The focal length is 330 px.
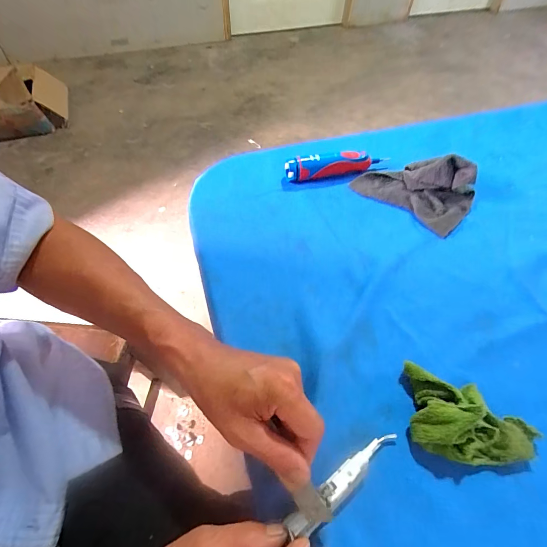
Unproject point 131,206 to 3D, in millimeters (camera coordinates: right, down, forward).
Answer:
(-571, -269, 1326)

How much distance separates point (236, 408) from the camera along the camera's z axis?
25.6 cm

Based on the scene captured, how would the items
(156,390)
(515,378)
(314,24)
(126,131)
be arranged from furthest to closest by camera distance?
(314,24), (126,131), (156,390), (515,378)

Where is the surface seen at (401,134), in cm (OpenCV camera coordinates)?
(20.8, -22.5, 53.1)

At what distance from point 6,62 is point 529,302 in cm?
239.1

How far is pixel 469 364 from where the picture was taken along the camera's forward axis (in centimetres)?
35.3

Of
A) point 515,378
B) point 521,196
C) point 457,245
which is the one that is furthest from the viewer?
point 521,196

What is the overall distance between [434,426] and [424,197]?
31.4 cm

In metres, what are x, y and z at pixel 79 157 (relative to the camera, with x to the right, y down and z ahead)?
(-0.897, -0.536, 1.520)

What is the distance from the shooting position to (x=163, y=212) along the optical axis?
4.226 feet

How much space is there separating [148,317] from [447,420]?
27.5 centimetres

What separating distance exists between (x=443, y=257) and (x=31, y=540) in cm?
50.9

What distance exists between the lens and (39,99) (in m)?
1.458

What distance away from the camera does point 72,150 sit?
152.2 cm

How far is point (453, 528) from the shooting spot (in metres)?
0.274

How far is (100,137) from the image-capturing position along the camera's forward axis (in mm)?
1568

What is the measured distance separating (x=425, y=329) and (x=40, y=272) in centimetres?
39.8

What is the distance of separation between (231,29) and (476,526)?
2.681 m

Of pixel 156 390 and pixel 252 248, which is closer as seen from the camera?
pixel 252 248

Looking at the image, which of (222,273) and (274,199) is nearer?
(222,273)

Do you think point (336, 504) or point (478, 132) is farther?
point (478, 132)

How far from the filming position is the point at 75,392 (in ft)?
1.199

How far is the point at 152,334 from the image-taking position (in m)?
0.282
